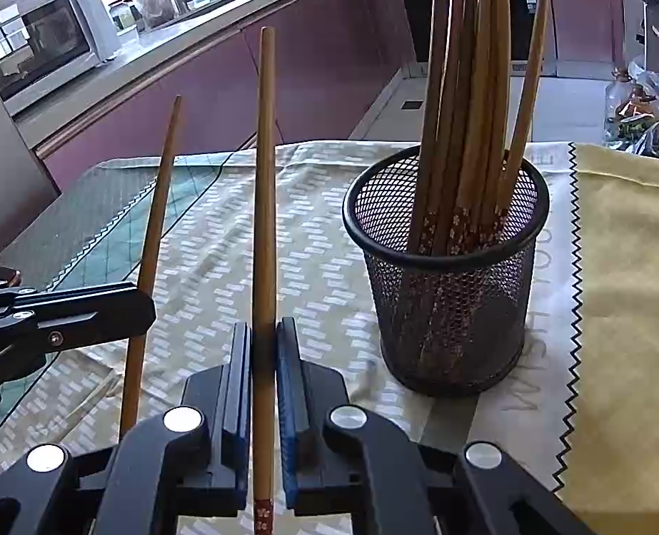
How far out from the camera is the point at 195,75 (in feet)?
3.247

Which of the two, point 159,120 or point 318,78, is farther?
point 318,78

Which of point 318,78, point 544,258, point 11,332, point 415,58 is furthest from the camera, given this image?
point 415,58

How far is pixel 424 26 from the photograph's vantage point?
2.139 m

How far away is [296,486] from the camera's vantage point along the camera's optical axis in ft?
0.232

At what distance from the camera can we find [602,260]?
24.7cm

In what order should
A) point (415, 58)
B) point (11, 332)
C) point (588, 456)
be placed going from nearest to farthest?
point (11, 332), point (588, 456), point (415, 58)

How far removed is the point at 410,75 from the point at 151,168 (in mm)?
2256

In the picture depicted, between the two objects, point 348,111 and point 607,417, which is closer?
point 607,417

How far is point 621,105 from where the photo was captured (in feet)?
4.107

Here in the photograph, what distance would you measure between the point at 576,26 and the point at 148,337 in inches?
96.07

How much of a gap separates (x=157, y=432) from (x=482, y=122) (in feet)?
0.592

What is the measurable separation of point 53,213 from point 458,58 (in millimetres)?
522

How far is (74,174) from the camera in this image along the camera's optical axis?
29.02 inches

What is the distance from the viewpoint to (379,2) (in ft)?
6.797

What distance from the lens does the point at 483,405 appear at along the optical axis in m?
0.205

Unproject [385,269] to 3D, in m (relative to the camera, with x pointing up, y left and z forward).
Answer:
(-0.001, -0.023, 0.174)

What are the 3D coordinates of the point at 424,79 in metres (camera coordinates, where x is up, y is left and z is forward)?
(1.066, -0.581, 2.339)

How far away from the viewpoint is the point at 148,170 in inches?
19.91

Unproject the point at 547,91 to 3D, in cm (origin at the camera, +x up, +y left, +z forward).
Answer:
(85.9, -115.9, 193.5)

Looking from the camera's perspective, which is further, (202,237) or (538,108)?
(538,108)

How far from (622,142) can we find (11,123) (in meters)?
1.513

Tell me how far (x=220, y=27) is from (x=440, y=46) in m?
1.063
